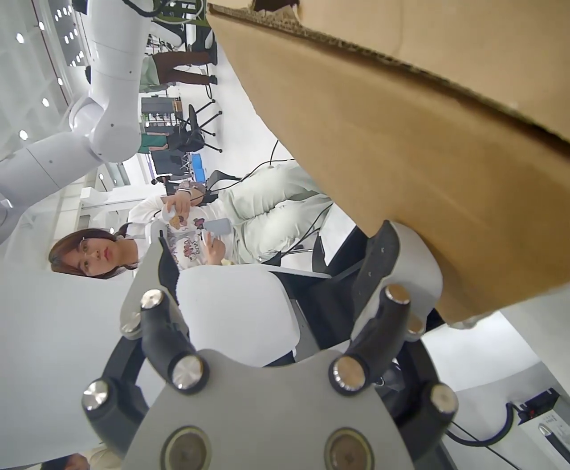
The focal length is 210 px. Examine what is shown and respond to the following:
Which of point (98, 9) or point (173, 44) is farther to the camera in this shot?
point (173, 44)

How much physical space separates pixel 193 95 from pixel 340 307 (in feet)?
13.380

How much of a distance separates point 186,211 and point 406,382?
94.4 cm

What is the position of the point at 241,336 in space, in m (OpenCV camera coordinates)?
(-0.049, 0.153, 0.289)

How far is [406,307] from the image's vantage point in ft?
0.227

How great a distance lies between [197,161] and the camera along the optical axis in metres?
4.009

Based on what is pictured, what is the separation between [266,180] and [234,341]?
620 mm

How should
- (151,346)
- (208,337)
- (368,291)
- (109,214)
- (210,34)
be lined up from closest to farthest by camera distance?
1. (151,346)
2. (368,291)
3. (208,337)
4. (210,34)
5. (109,214)

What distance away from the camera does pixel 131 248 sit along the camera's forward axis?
886 mm

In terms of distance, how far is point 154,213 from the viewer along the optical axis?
0.898 meters

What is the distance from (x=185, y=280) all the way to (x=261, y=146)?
194.3 centimetres

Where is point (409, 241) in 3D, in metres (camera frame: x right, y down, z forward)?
(0.054, 0.007, 0.084)

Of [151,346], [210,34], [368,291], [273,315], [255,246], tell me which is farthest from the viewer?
[210,34]

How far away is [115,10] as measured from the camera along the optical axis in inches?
11.47

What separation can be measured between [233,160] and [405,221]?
302.7 centimetres

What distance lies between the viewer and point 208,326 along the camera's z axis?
0.281 metres

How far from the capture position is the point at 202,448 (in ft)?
0.143

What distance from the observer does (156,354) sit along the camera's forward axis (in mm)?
63

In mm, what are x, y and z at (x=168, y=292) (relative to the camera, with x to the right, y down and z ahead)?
(-47, 29, 92)

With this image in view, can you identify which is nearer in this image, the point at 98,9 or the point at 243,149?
the point at 98,9

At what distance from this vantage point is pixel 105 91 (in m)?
0.393

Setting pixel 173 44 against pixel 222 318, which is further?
pixel 173 44
